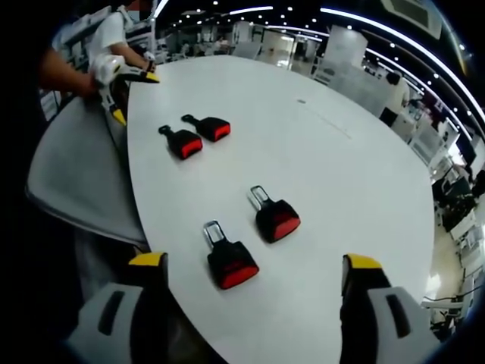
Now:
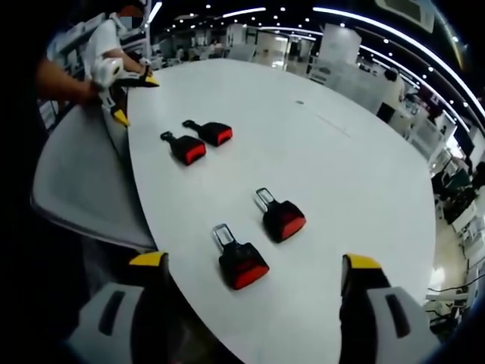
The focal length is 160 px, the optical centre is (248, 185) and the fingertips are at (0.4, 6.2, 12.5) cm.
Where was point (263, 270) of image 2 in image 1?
[253, 270]
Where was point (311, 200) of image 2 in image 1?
[307, 200]
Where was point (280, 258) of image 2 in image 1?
[272, 259]
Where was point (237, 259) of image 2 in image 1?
[226, 258]
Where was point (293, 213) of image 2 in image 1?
[287, 213]
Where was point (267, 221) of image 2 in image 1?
[259, 220]
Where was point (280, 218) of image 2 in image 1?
[273, 217]
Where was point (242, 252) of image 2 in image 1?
[232, 250]
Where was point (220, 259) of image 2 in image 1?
[208, 257]
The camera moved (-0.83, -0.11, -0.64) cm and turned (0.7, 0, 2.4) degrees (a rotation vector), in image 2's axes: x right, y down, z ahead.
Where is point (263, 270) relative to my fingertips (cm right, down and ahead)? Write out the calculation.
In image 1: (253, 270)
Lens distortion: small
With the camera's turn undone = (253, 270) rotated by (-0.7, 0, -2.4) degrees = (257, 272)
Disparity in x = 257 - 263 = -6 px, too small to triangulate
Depth ≈ 17.0 cm
Right of the camera ≈ 1.8 cm
Down from the camera ≈ 10.0 cm
Offset = (right, down, depth) - fingertips = (1.8, 10.0, 17.0) - (0.4, 6.2, 12.5) = (1.4, 3.8, 4.5) cm
Would the fingertips close on that exact spot? no
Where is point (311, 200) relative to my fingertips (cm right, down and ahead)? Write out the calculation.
In image 1: (307, 200)
Lens distortion: small
With the camera's turn undone = (307, 200) rotated by (-0.7, 0, -2.4) degrees = (308, 199)
Disparity in x = 308 - 311 = -3 px, too small to triangulate
Depth ≈ 26.6 cm
Right of the camera ≈ 11.2 cm
Down from the camera ≈ 2.6 cm
Offset = (right, down, depth) - fingertips = (11.2, 2.6, 26.6) - (0.4, 6.2, 12.5) = (10.8, -3.6, 14.1) cm
Would the fingertips close on that exact spot? no
